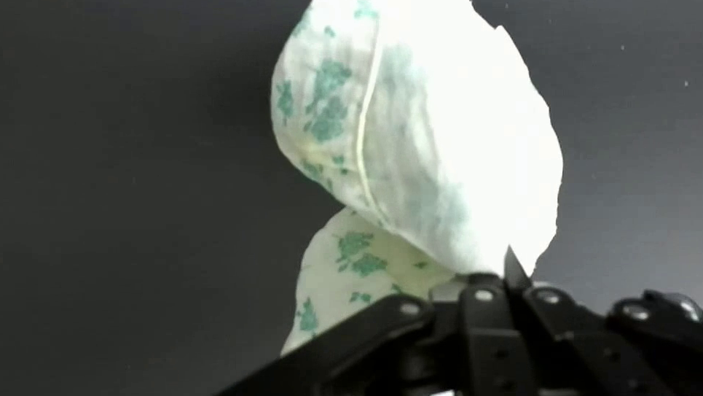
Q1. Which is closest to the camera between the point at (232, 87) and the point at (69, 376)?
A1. The point at (232, 87) is closer to the camera.

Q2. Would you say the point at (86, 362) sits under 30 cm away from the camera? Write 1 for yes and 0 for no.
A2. 0

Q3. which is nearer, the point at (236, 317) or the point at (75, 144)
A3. Going with the point at (75, 144).

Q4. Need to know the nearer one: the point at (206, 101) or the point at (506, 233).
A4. The point at (506, 233), by the look of it.

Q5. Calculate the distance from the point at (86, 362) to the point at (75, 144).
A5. About 18.2 cm apart.

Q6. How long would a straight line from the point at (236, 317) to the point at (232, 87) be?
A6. Around 17.8 cm.

